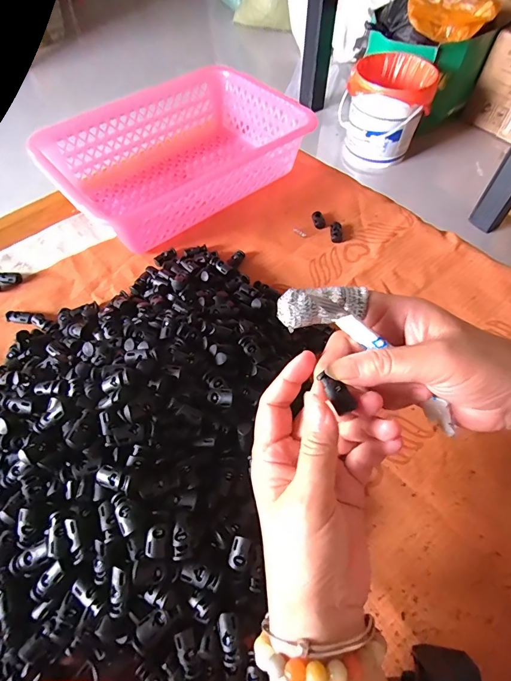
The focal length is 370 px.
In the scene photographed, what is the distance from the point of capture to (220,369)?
302mm

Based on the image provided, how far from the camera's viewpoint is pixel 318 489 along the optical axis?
0.626ft

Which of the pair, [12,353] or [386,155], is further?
[386,155]

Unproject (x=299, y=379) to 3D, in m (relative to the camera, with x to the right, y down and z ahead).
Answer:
(0.027, 0.024, 0.231)

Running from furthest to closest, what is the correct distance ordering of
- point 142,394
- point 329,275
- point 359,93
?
point 359,93
point 329,275
point 142,394

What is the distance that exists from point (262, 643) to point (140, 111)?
585 mm

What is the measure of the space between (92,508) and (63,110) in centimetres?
241.4

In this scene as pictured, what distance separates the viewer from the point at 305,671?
17.7 cm

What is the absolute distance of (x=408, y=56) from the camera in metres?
1.214

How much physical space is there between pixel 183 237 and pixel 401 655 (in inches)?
16.97

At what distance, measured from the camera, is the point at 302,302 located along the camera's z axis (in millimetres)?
228

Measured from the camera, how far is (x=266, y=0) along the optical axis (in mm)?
1830

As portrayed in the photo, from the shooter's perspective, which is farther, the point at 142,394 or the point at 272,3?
the point at 272,3

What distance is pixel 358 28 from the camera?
1.642 m

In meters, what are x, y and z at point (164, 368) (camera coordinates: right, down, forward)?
(-0.071, 0.022, 0.291)

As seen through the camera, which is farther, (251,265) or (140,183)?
(140,183)

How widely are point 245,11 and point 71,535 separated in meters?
2.547

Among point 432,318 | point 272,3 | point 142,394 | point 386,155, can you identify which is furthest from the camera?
point 272,3

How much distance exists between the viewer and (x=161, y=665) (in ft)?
0.741

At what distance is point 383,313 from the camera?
0.743 ft

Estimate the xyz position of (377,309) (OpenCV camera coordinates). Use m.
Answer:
(0.074, -0.019, 0.227)

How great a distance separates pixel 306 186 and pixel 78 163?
0.303 metres

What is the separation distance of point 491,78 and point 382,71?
1.521ft
